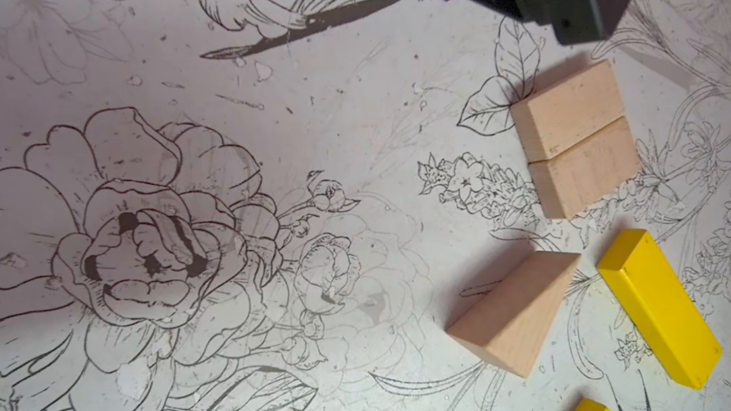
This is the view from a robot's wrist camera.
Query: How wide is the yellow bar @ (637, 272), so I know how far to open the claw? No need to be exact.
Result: The width across the yellow bar @ (637, 272) works out to 0.03 metres.
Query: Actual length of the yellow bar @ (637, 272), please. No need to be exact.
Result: Measured along its longest side, the yellow bar @ (637, 272) is about 0.10 metres.
